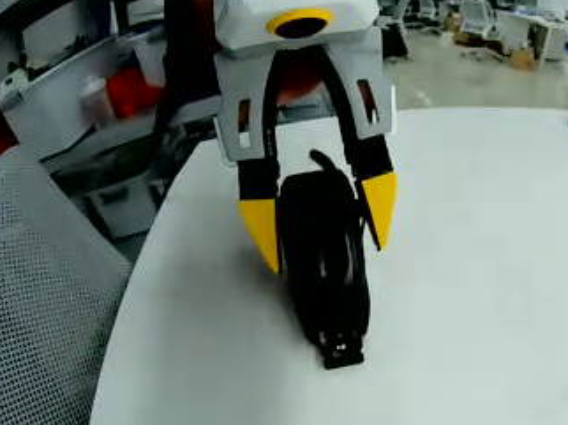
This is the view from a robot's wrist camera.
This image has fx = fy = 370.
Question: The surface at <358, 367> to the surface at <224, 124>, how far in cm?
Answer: Roughly 15.8 cm.

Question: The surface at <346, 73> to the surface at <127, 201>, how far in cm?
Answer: Roughly 145.9 cm.

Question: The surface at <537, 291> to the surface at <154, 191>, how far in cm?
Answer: Roughly 146.6 cm.

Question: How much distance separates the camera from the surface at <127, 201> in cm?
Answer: Roughly 147.9 cm.

